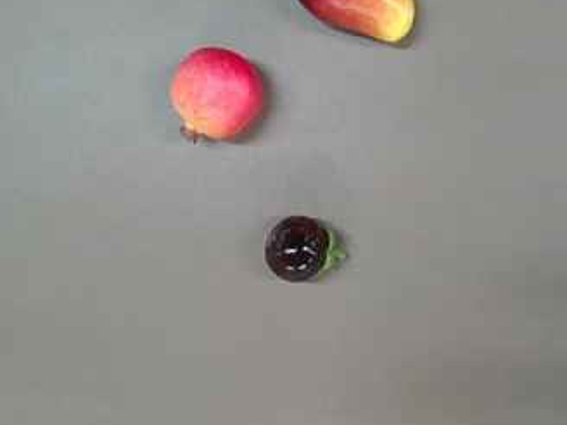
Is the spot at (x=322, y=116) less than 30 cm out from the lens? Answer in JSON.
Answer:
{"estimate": false}
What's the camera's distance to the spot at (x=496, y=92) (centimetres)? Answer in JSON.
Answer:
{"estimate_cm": 62.0}
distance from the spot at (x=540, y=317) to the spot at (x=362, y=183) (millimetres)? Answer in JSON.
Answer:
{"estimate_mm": 217}
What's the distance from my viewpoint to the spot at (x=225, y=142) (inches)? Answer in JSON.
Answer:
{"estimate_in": 26.3}
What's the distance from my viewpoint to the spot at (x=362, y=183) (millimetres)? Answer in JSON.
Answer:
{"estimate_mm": 648}
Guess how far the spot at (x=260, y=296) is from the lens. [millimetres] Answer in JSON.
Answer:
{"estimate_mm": 673}
